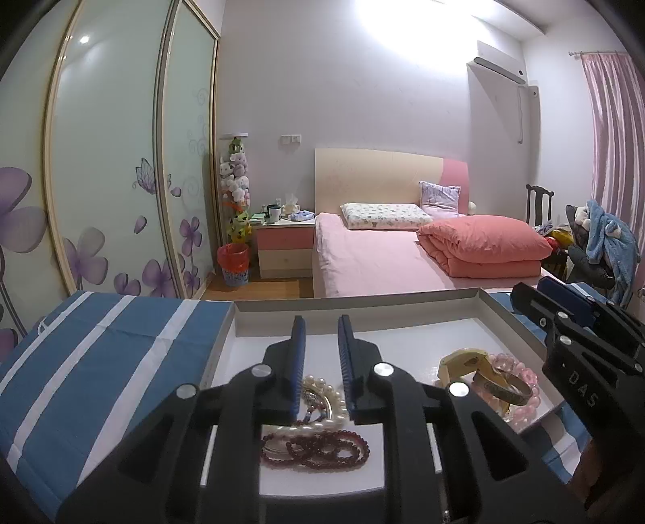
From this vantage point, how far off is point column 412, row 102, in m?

1.762 m

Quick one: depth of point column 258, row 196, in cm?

201.3 cm

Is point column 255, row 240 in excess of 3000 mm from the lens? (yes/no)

no

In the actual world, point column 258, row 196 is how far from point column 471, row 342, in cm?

202.3 cm

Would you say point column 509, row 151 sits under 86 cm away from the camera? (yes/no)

no

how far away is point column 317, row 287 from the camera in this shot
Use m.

1.341 m

